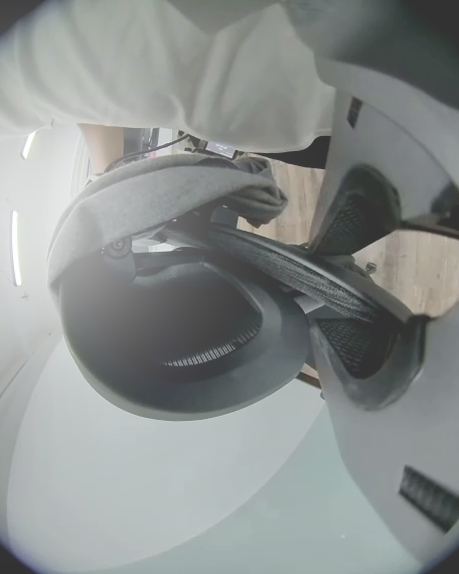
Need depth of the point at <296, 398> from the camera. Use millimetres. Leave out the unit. 1037
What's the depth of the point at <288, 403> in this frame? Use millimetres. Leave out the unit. 1007
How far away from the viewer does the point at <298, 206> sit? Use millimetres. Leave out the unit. 1087
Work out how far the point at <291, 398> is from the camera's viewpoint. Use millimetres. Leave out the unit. 1046
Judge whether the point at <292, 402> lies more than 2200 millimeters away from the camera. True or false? false
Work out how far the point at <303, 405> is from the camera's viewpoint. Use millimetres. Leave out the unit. 953
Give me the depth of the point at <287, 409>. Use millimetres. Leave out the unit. 953
